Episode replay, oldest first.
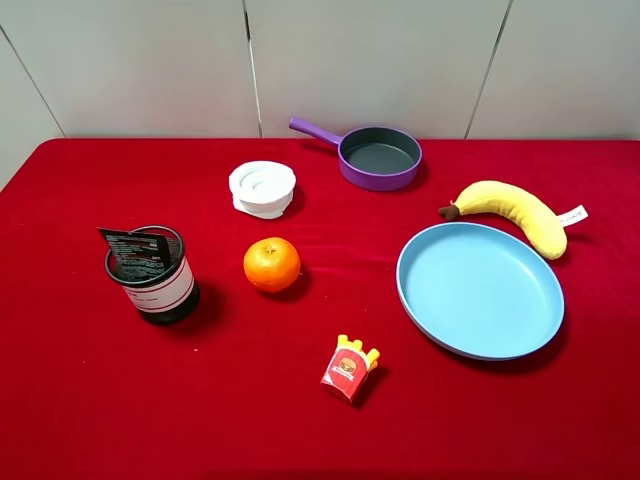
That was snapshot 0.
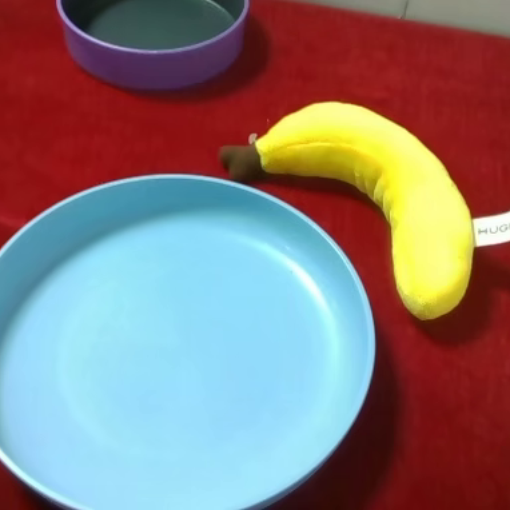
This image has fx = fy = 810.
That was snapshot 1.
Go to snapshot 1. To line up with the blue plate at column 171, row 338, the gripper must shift left.
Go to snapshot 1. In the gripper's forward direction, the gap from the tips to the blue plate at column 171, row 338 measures 28 centimetres.
